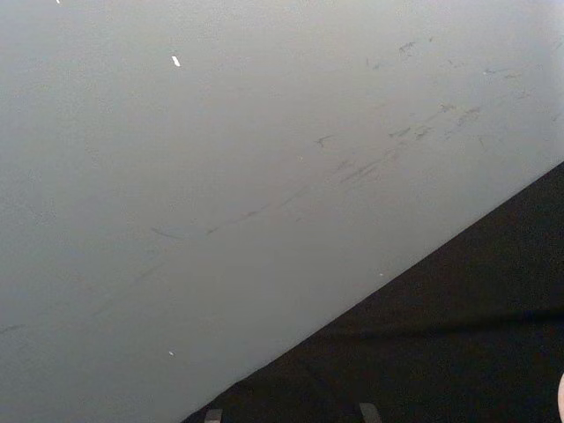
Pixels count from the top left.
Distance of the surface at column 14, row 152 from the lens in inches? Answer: 8.1 inches
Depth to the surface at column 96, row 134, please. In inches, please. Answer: 8.7 inches
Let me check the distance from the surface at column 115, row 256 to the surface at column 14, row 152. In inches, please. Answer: 3.5 inches
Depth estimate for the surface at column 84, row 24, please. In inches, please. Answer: 8.1 inches
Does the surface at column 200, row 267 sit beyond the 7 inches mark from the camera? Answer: yes
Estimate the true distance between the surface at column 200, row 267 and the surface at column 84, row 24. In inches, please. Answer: 6.9 inches
